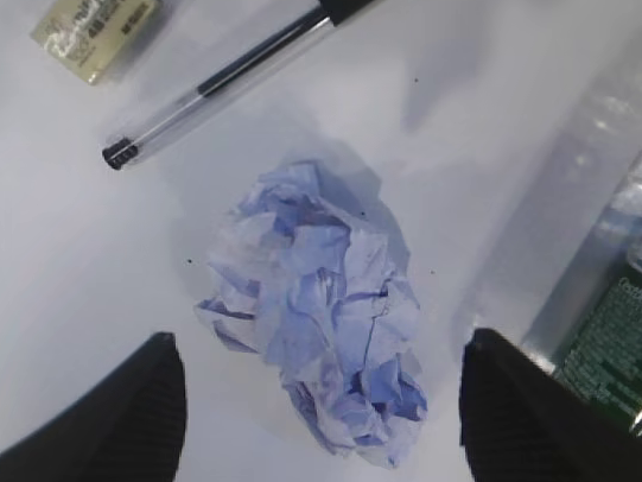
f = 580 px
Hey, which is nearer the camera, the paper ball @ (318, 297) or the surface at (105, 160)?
The paper ball @ (318, 297).
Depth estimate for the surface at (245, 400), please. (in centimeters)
23 cm.
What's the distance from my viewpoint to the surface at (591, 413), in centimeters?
9 cm.
